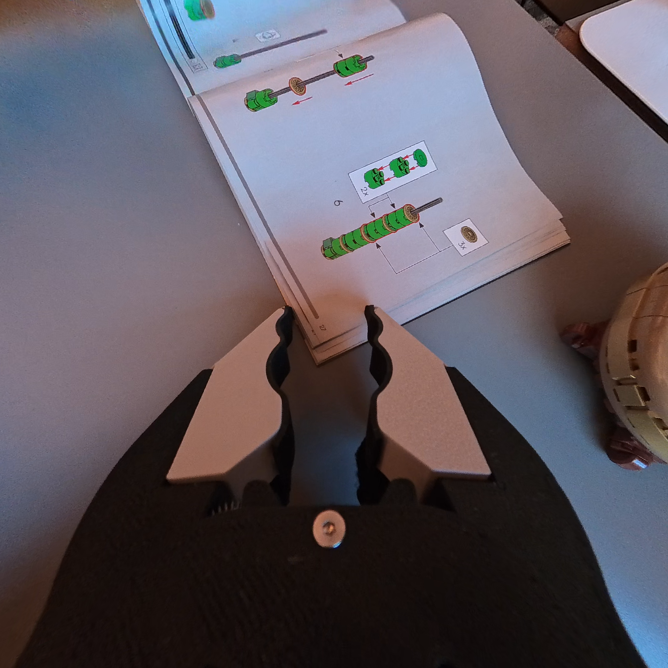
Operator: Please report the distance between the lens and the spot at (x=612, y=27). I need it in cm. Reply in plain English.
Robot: That's 22.5 centimeters.
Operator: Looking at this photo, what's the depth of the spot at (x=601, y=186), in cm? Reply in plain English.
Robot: That's 18.7 centimeters.
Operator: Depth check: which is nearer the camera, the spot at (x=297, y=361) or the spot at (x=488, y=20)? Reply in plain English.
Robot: The spot at (x=297, y=361) is nearer the lens.
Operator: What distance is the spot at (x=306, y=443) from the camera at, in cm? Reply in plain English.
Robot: The camera is 13.8 centimeters from the spot at (x=306, y=443).
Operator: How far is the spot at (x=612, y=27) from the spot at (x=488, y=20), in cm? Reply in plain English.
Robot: About 9.9 centimeters, straight-line.
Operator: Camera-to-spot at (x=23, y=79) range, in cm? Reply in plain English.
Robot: It's 19.2 centimeters away.
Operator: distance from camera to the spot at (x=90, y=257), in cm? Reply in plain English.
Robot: It's 16.0 centimeters away.
